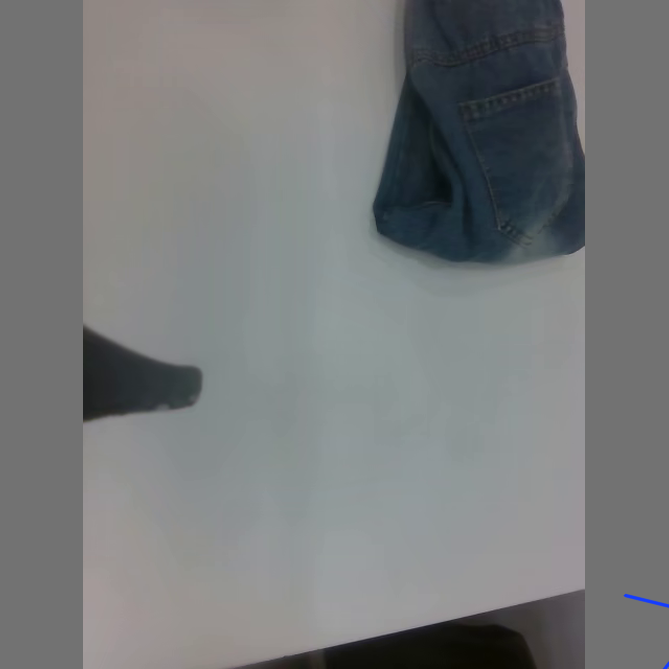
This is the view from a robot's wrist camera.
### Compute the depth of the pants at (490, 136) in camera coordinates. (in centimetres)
52.2

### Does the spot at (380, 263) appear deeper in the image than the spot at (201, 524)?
yes

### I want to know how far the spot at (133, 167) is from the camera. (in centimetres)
43.0

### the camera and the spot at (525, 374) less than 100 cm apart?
yes

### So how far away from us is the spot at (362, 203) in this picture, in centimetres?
52.7

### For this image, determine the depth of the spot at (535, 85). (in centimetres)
52.1

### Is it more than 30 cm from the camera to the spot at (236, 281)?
yes

